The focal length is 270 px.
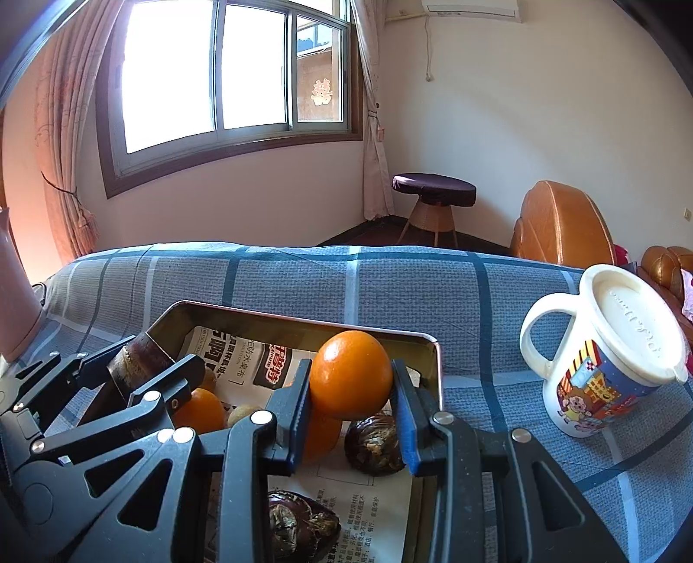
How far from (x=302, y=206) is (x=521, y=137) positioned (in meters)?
1.765

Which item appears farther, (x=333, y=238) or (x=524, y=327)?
(x=333, y=238)

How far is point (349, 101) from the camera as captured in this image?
1.654m

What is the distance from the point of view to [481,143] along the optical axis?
1672mm

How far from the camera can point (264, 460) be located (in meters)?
0.062

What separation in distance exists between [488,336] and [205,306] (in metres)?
0.217

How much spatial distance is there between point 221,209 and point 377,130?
1418mm

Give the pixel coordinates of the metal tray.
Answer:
[435, 368]

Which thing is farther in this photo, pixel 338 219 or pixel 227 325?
pixel 338 219

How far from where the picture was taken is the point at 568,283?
0.189 m

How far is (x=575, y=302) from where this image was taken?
0.118 metres

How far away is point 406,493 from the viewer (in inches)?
4.51

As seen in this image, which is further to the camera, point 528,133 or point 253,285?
point 528,133

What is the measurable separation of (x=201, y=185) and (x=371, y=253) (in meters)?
1.206

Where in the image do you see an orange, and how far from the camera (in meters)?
[352, 374], 0.093 meters

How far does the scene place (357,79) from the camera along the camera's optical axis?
155.2 cm

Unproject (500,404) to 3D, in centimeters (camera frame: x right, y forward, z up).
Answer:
(10.9, 15.9, -7.7)

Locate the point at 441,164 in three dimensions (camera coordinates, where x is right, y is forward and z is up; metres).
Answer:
(0.775, 1.950, 1.130)

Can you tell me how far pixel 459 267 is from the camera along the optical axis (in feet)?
0.653
